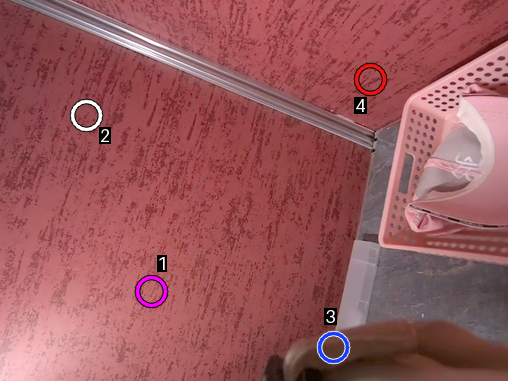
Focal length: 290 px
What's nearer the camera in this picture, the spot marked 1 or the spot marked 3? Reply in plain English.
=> Comparing the spot marked 1 with the spot marked 3, the nearer to the camera is the spot marked 3.
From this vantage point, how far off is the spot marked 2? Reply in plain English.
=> Looking through the camera, the spot marked 2 is about 66.7 cm away.
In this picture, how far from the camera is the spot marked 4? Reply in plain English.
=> Looking through the camera, the spot marked 4 is about 58.1 cm away.
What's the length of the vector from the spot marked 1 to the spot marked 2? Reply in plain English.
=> Between the spot marked 1 and the spot marked 2, the distance is 37.3 cm.
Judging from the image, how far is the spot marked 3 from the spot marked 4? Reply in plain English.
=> The segment joining the spot marked 3 and the spot marked 4 has a length of 60.1 cm.
